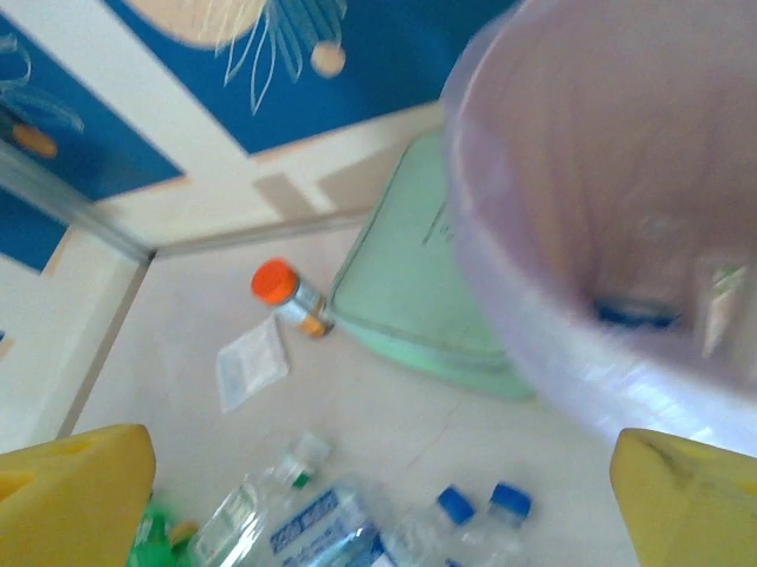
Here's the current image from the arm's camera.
Which way should the blue-capped bottle seen at column 633, row 313 be pushed to move it toward the middle of the photo, left or right?
Left
If the gripper shifted slightly right, as seen from its camera, would its distance to the blue-capped bottle seen at column 633, row 313 become smaller or larger?
Smaller
